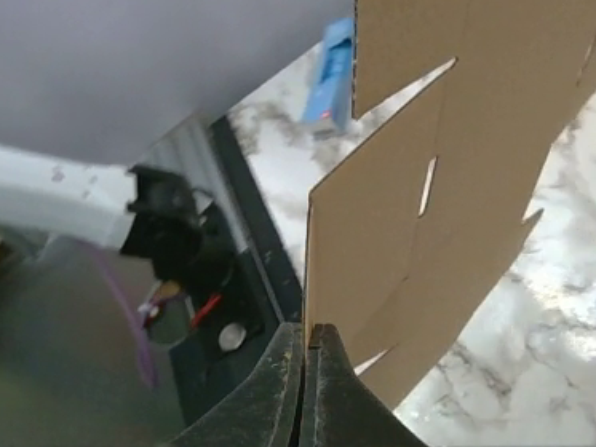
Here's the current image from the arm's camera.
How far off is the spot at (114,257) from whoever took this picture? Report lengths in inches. 31.9
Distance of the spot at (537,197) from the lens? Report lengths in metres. 0.539
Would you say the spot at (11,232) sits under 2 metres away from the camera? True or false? True
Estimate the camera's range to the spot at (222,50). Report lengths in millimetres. 839
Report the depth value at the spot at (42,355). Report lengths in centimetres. 77.9
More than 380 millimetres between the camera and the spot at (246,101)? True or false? True
